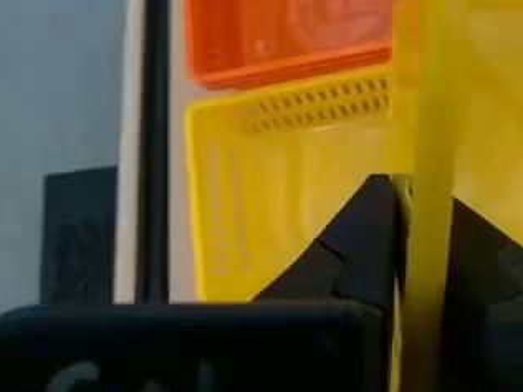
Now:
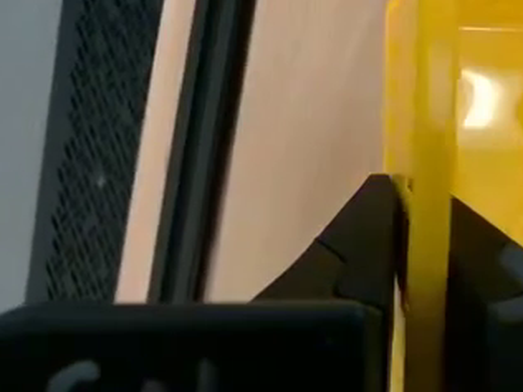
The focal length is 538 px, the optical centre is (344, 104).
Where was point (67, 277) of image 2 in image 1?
out of view
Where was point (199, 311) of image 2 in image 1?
on the gripper
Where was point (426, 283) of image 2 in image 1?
on the gripper
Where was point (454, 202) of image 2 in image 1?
on the gripper
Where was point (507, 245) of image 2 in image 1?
on the gripper
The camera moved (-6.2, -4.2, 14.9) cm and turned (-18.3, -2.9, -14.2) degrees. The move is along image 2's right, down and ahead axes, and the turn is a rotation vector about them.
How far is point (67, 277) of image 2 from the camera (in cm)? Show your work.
Match in image 1: out of view, so can't triangulate
Depth ~ 57.4 cm
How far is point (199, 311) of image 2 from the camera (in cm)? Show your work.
Match in image 1: it moves with the camera, so can't triangulate
Depth ~ 3.5 cm
